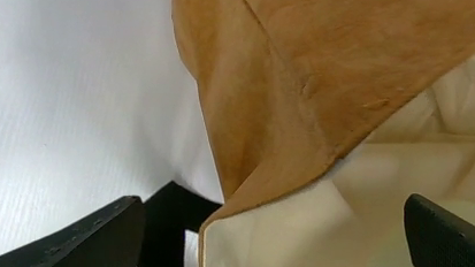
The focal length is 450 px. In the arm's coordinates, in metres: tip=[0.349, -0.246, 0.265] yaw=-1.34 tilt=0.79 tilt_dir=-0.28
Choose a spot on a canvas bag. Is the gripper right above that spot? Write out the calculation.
Canvas bag: pixel (372, 61)
Where the gripper would land: (141, 119)
Error right in the image ≈ 0.023 m
Error up in the image ≈ 0.047 m
Image right, in the arm's axes = (cos(yaw), sin(yaw)) = (cos(-1.34), sin(-1.34)) = (0.229, -0.973)
Image up, in the arm's axes = (-sin(yaw), cos(yaw)) = (0.973, 0.229)
Move = error right · image right + error up · image up = 0.023 · (0.229, -0.973) + 0.047 · (0.973, 0.229) = (0.051, -0.012) m
Target = tip + move = (0.349, -0.246) + (0.051, -0.012) = (0.400, -0.258) m
Distance to move = √(0.051² + (-0.012)²) = 0.052 m
Lined up (within 0.02 m)? 0.052 ≥ 0.02, so no
